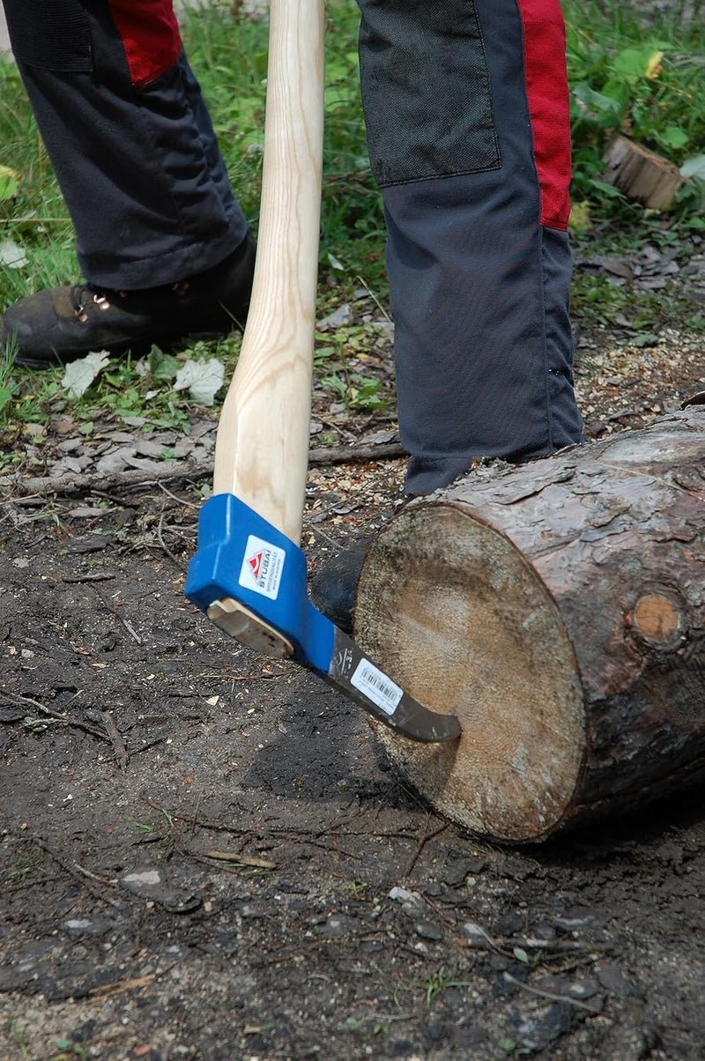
Check which of the small twig near 187,471 and the white sticker on tool head near 263,567 is farther from the camera.
A. the small twig
B. the white sticker on tool head
A.
How big is the metal wedge in tool head near 285,614 along its longest side?
A. 142 mm
B. 200 mm
C. 101 mm
D. 283 mm
B.
For this photo, is the tree log near 641,173 or the metal wedge in tool head near 285,614 closer to the camera?
A. the metal wedge in tool head
B. the tree log
A.
Estimate the physical length of the cut end of log near 477,671 from the picture.
A. 229 mm
B. 155 mm
A.
Set the gripper width for the white sticker on tool head near 263,567: how wide is it?
A. 26 mm
B. 14 mm
A.
